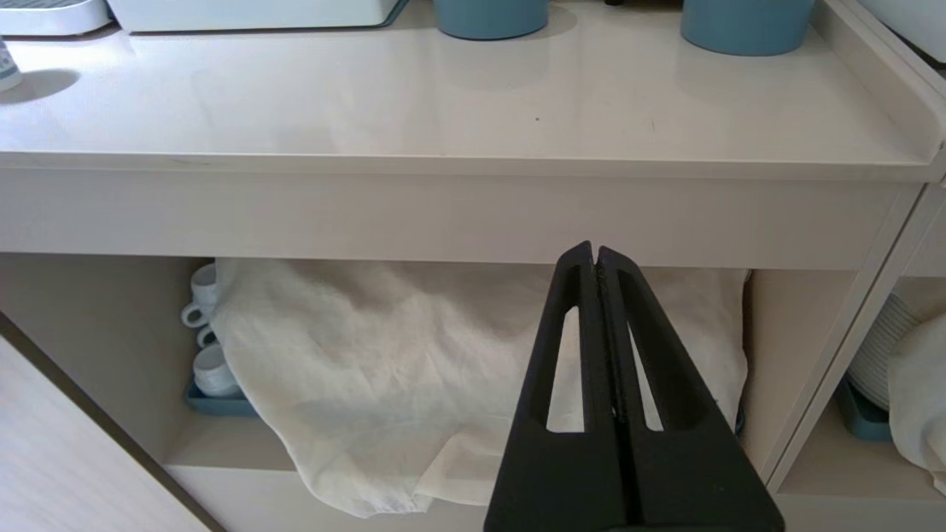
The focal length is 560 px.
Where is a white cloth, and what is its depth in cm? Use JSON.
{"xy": [377, 347], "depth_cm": 71.2}
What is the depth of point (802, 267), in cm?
44.9
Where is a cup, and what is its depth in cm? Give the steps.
Location: (214, 377)
Edges: (201, 349), (223, 397)
Size in pixels = √((223 - 201)² + (397 - 349)²) = 53 px
True size ≈ 7.4 cm
Depth = focal length × true size / size in pixels = 560 × 7.4 / 53 = 78.2 cm
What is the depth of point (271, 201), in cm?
42.9
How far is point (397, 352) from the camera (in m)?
0.71
